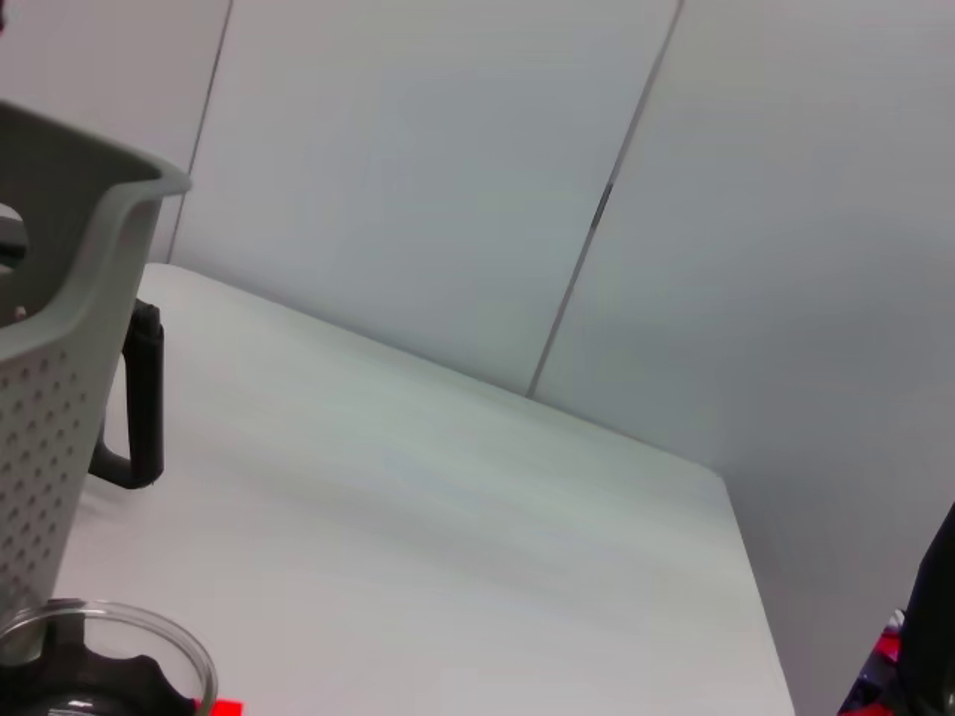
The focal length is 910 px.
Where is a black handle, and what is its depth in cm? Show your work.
Pixel: (135, 473)
Edge pixels: (121, 487), (163, 333)
Size in the image = √((163 − 121)² + (487 − 333)²) = 160 px
True size ≈ 8.0 cm
Depth = focal length × true size ÷ size in the image = 910 × 8.0 ÷ 160 = 45.5 cm
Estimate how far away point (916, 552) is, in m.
0.840
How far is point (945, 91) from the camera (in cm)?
75.4
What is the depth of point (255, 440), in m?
0.583
